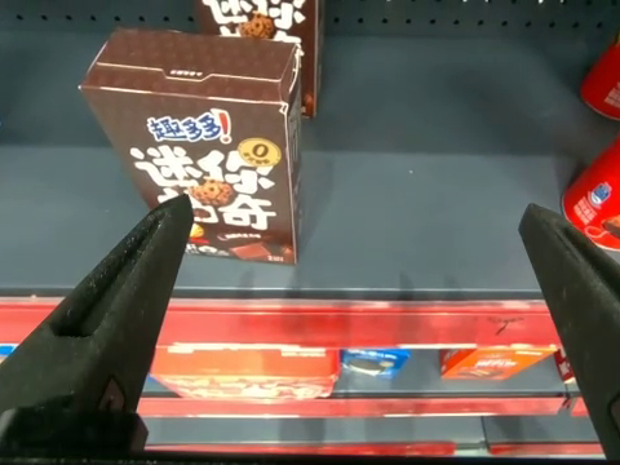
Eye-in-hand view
Q: Say the depth of pixel (370,428).
A: 1.047 m
Q: Which is closer: pixel (581,336), pixel (308,275)?
A: Pixel (581,336)
Q: Could you figure out which of pixel (439,317) and pixel (235,84) is farther away?
A: Pixel (439,317)
Q: Pixel (615,345) is how far from the camera?
A: 0.084 m
Q: Work out how far pixel (162,146) is from the camera's viewpoint.
A: 0.213 m
Q: In three-dimensional space, how far apart are pixel (615,345) and pixel (439,317)?
A: 0.216 m
